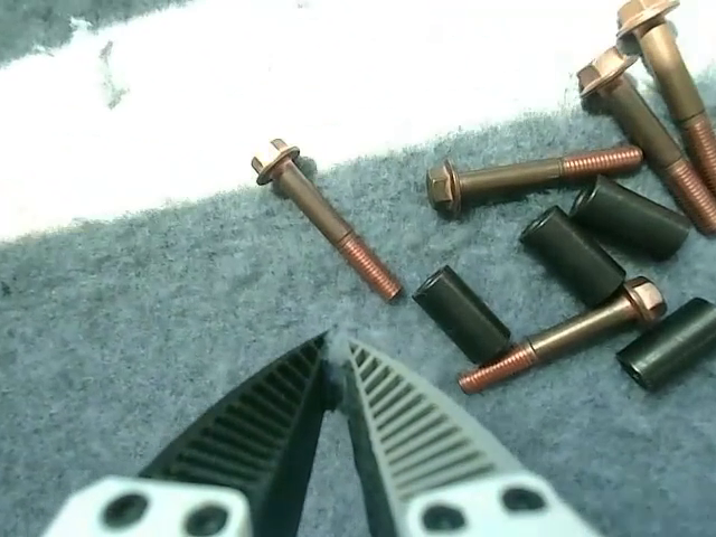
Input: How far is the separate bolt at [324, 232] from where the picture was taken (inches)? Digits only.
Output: 7.5
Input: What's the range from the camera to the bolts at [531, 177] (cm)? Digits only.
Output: 18.1
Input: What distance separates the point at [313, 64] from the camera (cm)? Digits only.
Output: 19.8
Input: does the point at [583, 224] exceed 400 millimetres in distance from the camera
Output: no
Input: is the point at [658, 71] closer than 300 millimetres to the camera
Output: yes
